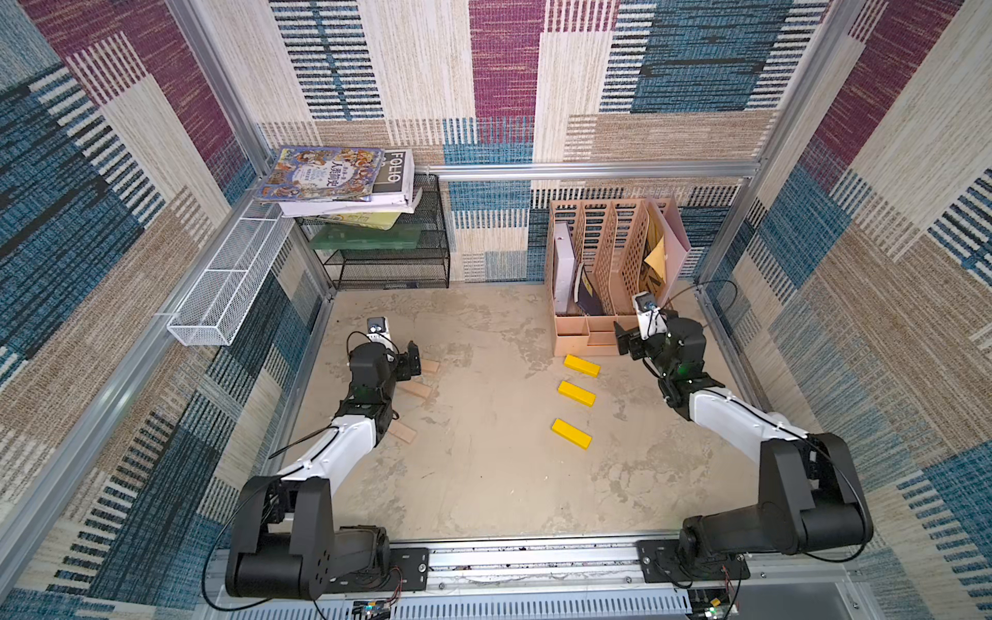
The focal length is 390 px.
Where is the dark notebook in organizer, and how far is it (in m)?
(590, 299), 1.099 m
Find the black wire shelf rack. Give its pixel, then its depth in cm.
(427, 265), 121.2 cm
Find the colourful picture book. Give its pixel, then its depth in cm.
(295, 174), 83.0 cm
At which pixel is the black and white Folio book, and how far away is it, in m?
(394, 191), 0.814 m
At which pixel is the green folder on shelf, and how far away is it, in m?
(398, 237), 1.020 m
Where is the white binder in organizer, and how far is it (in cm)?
(564, 253), 100.7 cm
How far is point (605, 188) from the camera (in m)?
1.029
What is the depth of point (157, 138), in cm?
65.6
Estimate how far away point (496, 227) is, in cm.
112.0
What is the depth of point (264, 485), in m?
0.440
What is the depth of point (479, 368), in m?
1.035
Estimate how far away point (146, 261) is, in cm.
63.3
